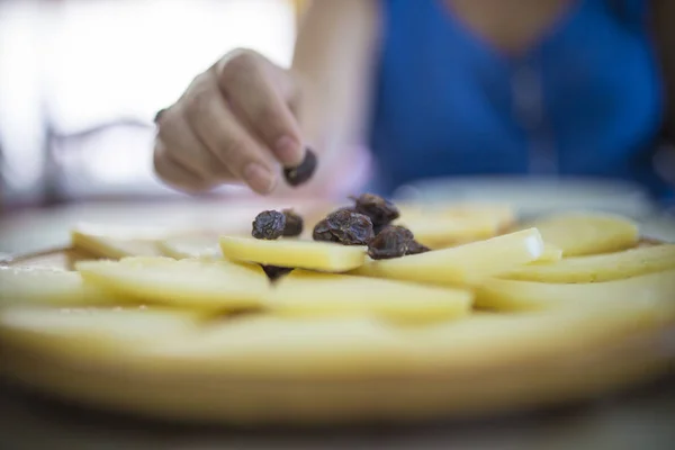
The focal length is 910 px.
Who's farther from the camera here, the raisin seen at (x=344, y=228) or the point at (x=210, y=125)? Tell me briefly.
The more distant is the point at (x=210, y=125).

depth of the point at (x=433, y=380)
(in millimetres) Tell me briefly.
230mm.

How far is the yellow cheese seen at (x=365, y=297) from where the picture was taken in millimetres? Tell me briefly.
It's roughly 263mm from the lens.

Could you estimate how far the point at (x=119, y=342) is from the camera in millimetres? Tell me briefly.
Around 243mm.

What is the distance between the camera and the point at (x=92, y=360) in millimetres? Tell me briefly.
241mm from the camera.

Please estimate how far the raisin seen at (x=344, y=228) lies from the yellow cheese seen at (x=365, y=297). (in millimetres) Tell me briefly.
roughly 76mm

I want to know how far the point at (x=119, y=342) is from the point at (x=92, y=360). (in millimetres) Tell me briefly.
Approximately 8mm.

